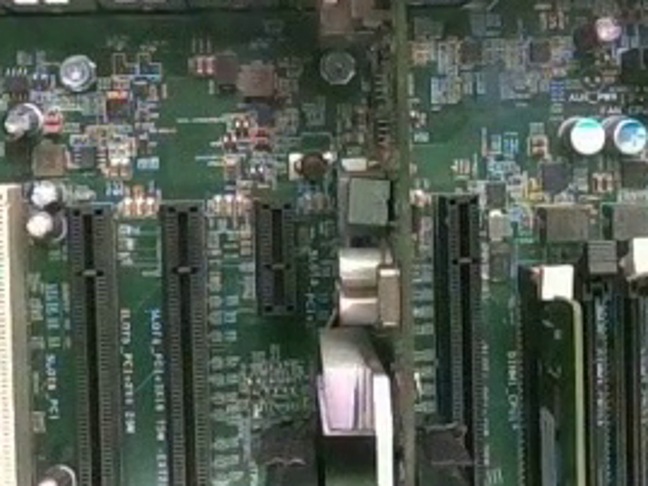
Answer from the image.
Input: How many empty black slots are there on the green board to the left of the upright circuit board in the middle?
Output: Three
Input: For this image, determine the depth of pixel (90, 458). In centimetres, please. Return JSON.
Output: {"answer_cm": 21.5}
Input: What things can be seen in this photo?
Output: A green motherboard, black expansion slots, round silver-topped capacitors, many tiny electronic components, an upright circuit board with silvery parts, and memory slots on the right.
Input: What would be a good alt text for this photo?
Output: A close view from above of a green computer motherboard with an upright circuit board seen edge-on near the middle.
